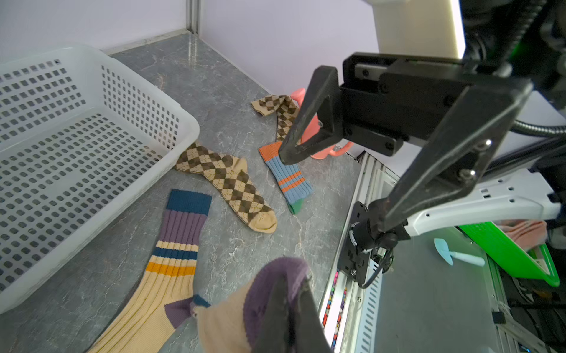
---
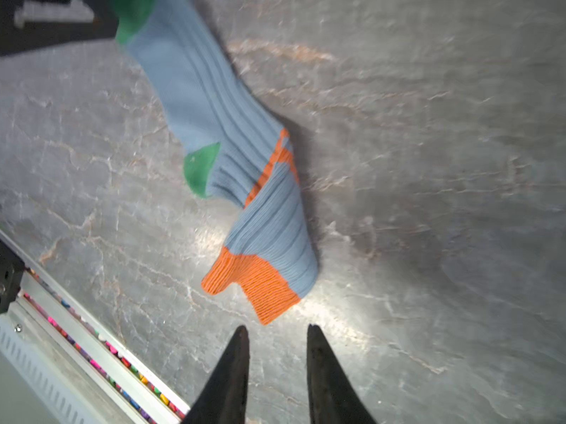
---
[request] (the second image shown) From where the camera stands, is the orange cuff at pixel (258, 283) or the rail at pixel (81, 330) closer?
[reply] the orange cuff
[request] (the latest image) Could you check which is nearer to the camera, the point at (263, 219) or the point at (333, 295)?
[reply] the point at (263, 219)
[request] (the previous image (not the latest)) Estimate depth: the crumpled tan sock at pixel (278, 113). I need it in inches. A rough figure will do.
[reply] 24 in
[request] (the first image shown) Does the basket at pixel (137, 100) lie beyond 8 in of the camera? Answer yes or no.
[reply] yes
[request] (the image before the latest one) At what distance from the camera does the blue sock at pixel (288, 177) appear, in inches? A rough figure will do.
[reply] 20 in
